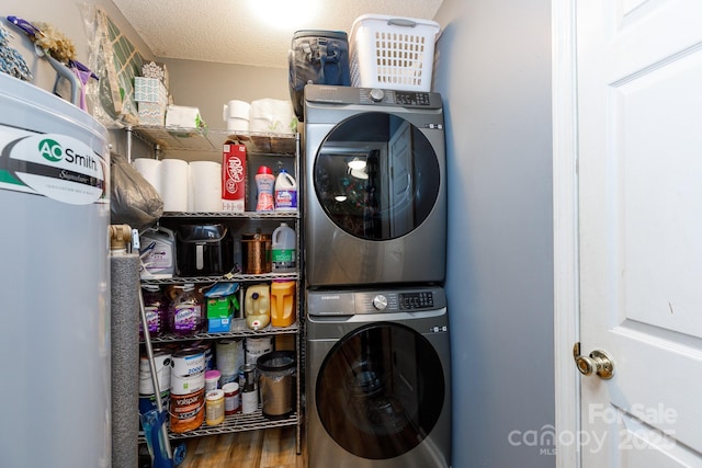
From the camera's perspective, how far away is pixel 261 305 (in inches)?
64.5

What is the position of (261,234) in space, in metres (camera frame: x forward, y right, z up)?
(1.89, -0.62, 0.00)

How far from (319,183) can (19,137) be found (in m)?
0.85

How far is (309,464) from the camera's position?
1.16 meters

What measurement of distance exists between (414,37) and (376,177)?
0.69 meters

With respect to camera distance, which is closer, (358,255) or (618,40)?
(618,40)

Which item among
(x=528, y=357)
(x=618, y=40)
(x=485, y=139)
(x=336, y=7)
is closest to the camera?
(x=618, y=40)

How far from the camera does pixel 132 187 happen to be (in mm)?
1208

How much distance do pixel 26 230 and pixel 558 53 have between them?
49.8 inches

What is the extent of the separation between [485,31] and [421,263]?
0.97 m

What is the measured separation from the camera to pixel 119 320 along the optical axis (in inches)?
39.2

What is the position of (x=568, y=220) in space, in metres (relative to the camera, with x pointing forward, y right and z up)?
(0.74, 0.59, 0.04)

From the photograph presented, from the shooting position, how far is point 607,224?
669 mm

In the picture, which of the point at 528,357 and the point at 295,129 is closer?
the point at 528,357

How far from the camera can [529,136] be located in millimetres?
871

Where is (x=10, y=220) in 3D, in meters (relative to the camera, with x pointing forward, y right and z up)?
(0.44, -0.55, 0.02)

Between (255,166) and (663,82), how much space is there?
201cm

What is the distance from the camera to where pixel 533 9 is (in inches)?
33.1

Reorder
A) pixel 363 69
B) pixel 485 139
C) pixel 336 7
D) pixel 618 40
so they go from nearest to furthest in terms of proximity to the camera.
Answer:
1. pixel 618 40
2. pixel 485 139
3. pixel 363 69
4. pixel 336 7

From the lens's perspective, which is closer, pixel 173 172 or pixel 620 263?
pixel 620 263

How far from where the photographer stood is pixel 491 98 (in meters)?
1.02

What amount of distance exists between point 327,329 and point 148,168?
4.36 ft

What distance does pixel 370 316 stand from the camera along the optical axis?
3.93 feet
